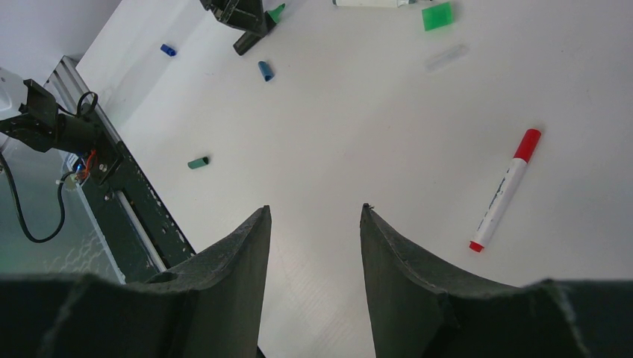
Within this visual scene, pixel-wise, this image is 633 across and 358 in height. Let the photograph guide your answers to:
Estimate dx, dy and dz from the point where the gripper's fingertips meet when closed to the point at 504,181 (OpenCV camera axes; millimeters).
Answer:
(171, -15, 143)

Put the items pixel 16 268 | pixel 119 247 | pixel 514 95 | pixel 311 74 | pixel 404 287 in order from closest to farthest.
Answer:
pixel 404 287 < pixel 514 95 < pixel 311 74 < pixel 119 247 < pixel 16 268

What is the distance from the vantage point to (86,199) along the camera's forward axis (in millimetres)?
570

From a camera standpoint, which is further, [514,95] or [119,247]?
[119,247]

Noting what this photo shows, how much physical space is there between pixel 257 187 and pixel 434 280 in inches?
14.24

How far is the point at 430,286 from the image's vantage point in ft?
0.217

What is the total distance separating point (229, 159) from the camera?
1.479 feet

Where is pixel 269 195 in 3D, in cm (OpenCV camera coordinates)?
(-6.2, 2.1, 40.7)

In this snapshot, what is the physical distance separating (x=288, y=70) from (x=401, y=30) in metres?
0.155

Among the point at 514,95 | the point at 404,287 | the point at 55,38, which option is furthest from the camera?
the point at 55,38

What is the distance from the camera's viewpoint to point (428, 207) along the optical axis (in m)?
0.322

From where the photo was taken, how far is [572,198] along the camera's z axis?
0.895ft

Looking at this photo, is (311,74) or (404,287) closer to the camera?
(404,287)

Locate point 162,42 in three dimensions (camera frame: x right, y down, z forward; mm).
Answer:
(-290, -252, 590)

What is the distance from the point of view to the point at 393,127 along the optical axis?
1.174 feet

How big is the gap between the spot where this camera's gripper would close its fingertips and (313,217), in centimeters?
22.7

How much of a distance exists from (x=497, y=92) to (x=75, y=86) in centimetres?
80.4

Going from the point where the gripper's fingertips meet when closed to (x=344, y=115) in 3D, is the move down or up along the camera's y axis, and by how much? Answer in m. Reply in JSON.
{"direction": "up", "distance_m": 0.094}

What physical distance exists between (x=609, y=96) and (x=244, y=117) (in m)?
0.402

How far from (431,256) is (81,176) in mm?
686

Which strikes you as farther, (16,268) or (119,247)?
(16,268)

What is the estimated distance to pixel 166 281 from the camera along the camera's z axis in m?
0.071

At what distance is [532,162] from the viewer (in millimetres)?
292

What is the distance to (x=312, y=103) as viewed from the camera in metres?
0.412

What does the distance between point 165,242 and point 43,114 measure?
28.2cm

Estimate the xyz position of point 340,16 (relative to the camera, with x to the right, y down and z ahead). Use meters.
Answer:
(0.028, -0.217, 0.426)

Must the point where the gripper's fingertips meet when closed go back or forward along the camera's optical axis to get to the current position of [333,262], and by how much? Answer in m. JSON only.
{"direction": "forward", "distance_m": 0.202}
